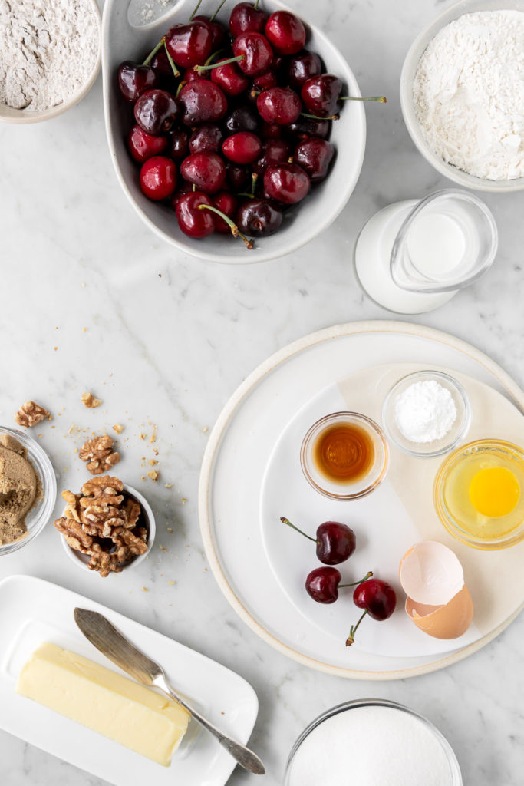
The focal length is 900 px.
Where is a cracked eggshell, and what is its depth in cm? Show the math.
Position in the image: (436, 590)
Edges: (420, 543), (453, 639)
Apparent size = √((453 − 420)² + (639 − 543)²) = 102 px
Real size ≈ 6.5 cm
Distance from the camera = focal length × real size / apparent size = 900 × 6.5 / 102 = 57.4 cm
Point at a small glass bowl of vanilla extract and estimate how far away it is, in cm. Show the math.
Position in the image: (345, 456)
Edges: (301, 463), (388, 448)
Apparent size = √((388 − 301)² + (463 − 448)²) = 88 px
Real size ≈ 5.8 cm
Distance from the camera = focal length × real size / apparent size = 900 × 5.8 / 88 = 59.3 cm
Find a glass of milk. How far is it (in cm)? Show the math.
Position in the image: (426, 250)
Edges: (361, 283), (492, 216)
Apparent size = √((492 − 361)² + (283 − 216)²) = 147 px
Real size ≈ 9.3 cm
Distance from the camera = focal length × real size / apparent size = 900 × 9.3 / 147 = 56.9 cm
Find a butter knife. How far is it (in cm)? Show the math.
Position in the image: (153, 678)
Edges: (75, 610), (262, 774)
Apparent size = √((262 − 75)² + (774 − 610)²) = 249 px
Real size ≈ 16.6 cm
Distance from the camera = focal length × real size / apparent size = 900 × 16.6 / 249 = 60.0 cm
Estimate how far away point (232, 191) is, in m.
0.55
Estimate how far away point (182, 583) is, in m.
0.62
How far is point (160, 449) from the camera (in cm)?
62.2
